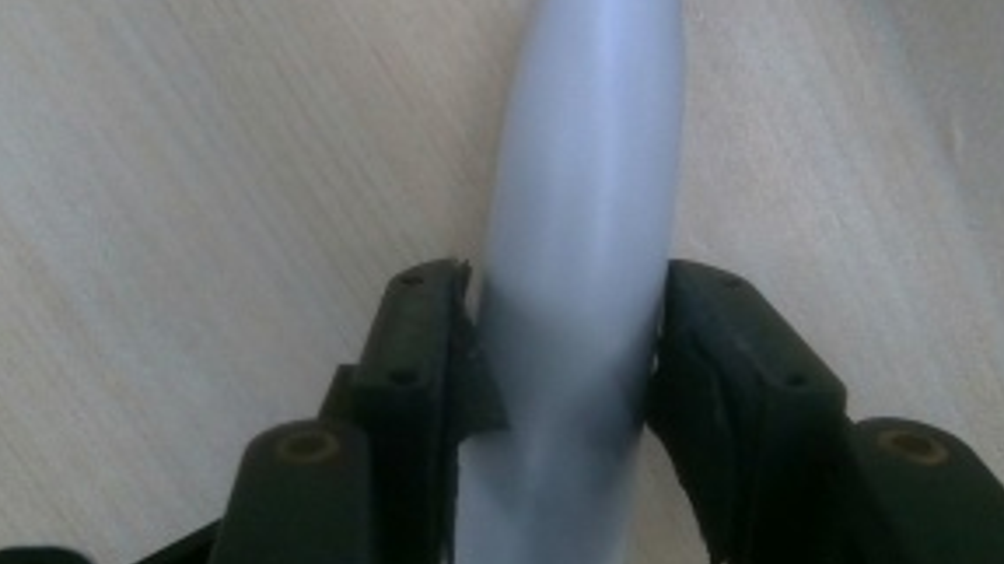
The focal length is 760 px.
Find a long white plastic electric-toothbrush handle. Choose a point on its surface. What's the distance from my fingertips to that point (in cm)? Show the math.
Where the fingertips would meet: pixel (551, 328), depth ≈ 11.2 cm
Long white plastic electric-toothbrush handle: pixel (589, 155), depth ≈ 8.5 cm
Forward = object depth − fingertip depth = 8.5 − 11.2 = -2.7 cm
Right of the fingertips ≈ 0.2 cm
Down from the fingertips ≈ -2.1 cm
Total distance = √(forward² + right² + down²) = √((-2.7)² + 0.2² + (-2.1)²) = 3.4 cm
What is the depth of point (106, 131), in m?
0.12
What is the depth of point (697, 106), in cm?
11.4
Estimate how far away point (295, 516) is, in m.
0.06
